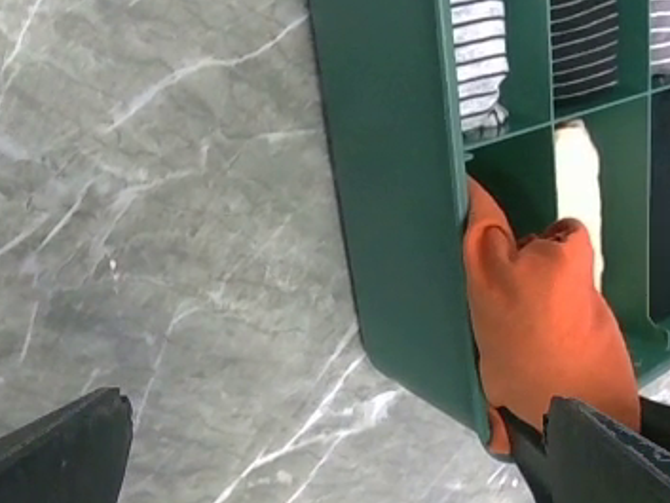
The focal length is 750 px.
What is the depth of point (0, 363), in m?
0.24
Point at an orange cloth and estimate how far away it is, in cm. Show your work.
Location: (547, 335)
Edges: (471, 319), (602, 300)
Span in pixels = sqrt((602 - 471)^2 + (319 - 300)^2) = 132 px
Actual span: about 4.1 cm
Depth = focal length * actual span / span in pixels = 750 * 4.1 / 132 = 23.3 cm
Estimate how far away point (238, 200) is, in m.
0.28
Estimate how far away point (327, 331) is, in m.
0.32
